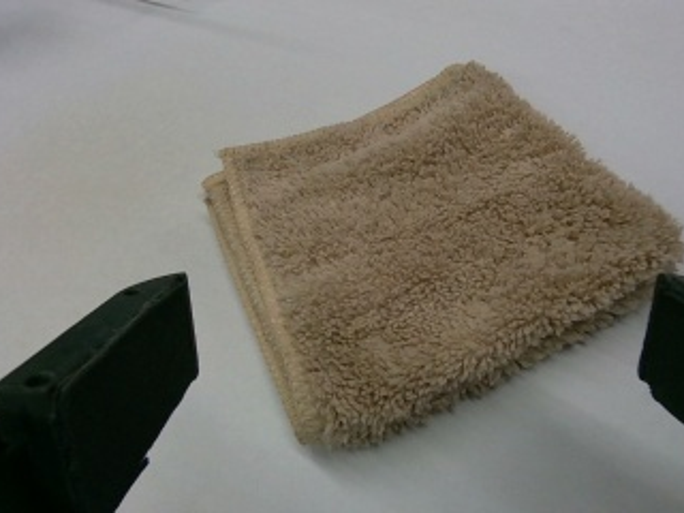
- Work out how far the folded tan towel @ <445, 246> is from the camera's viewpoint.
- about 15.0 cm
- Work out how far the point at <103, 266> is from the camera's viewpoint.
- about 20.4 cm
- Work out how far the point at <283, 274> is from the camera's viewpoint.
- about 15.8 cm
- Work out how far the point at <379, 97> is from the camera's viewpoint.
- about 23.3 cm
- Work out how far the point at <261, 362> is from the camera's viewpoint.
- about 15.6 cm
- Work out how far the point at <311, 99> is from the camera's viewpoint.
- about 24.6 cm
